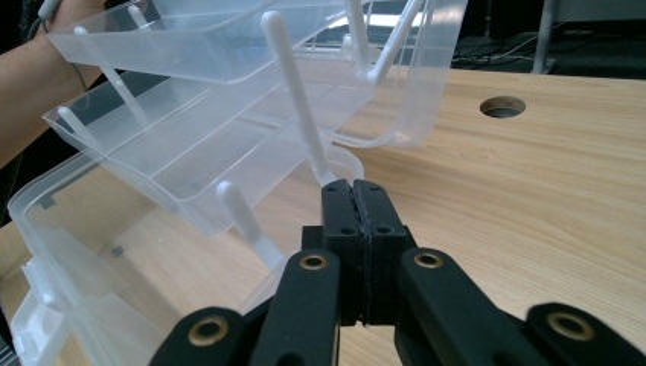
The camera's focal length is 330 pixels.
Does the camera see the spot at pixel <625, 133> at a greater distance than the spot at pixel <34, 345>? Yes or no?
yes
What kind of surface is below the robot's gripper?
A light wood-grain tabletop
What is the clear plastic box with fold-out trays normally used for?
Storing and organizing small items
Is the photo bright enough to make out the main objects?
Yes, the main objects are lit well enough to see clearly.
